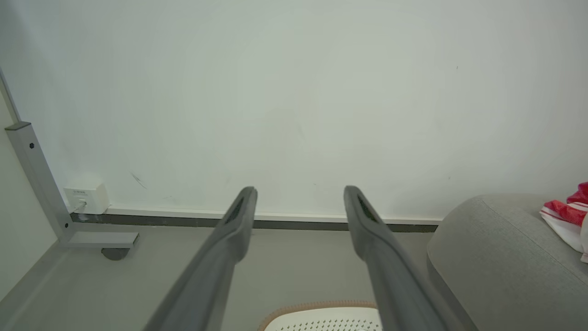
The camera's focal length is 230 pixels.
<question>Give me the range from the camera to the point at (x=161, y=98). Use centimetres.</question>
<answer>57.0 centimeters</answer>
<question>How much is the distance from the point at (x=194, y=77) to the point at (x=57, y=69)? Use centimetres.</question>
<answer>33.2 centimeters</answer>
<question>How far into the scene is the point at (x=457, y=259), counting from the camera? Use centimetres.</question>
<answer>55.1 centimeters</answer>
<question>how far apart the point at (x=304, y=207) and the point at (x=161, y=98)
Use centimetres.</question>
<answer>54.0 centimeters</answer>
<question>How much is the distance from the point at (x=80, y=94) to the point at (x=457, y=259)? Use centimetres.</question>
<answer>104.1 centimeters</answer>
